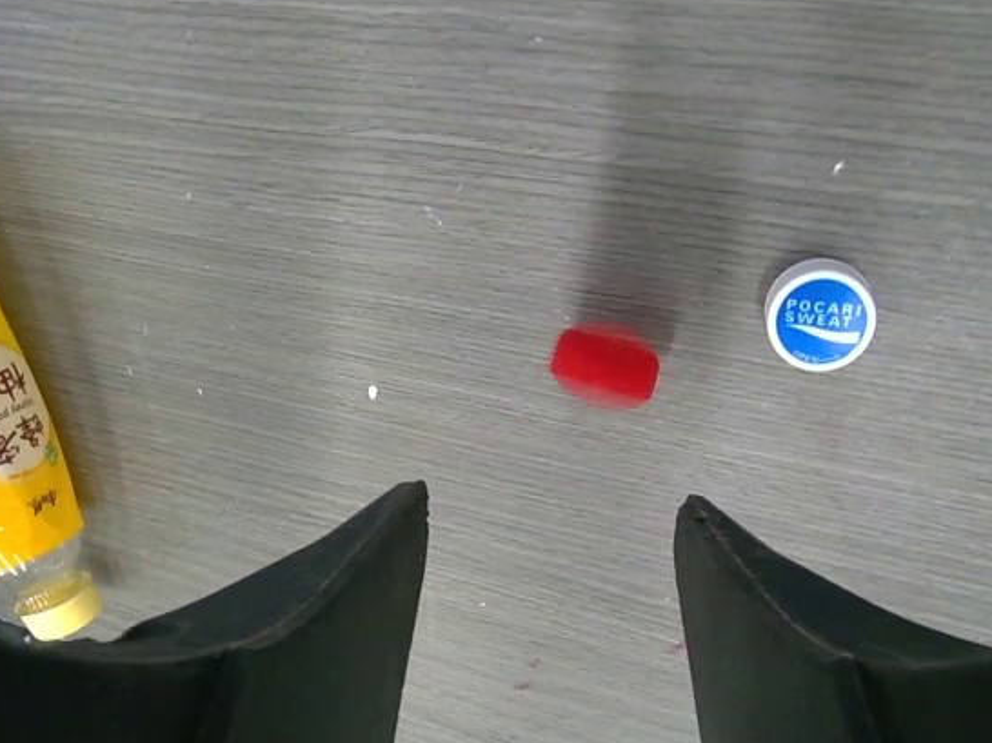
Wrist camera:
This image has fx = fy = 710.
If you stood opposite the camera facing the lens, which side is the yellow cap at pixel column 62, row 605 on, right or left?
Right.
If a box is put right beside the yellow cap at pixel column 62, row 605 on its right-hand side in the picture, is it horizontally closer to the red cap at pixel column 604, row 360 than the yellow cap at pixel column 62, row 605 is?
Yes.
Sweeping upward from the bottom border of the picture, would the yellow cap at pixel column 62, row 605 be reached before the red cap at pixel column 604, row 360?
Yes.
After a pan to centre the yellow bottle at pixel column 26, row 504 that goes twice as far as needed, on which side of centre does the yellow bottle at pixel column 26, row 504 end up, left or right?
Right.
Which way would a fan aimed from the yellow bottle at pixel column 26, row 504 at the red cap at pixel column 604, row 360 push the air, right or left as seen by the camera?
Right.
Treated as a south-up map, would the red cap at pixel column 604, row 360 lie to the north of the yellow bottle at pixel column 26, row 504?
No.
